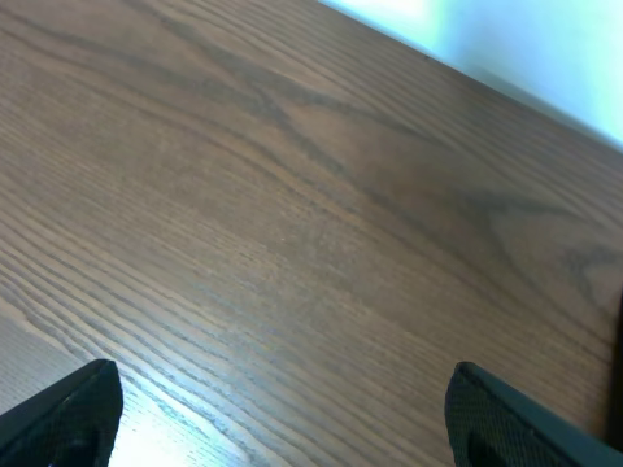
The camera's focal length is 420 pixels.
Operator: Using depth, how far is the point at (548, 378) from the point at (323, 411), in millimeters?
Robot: Around 173 mm.
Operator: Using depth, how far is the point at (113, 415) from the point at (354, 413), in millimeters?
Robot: Around 255 mm.
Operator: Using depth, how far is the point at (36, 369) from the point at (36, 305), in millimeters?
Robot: Around 49 mm.
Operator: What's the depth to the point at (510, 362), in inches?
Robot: Around 13 in.
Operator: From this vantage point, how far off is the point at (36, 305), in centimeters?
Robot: Around 31 cm.
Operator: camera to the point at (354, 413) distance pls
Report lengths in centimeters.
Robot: Around 32 cm.
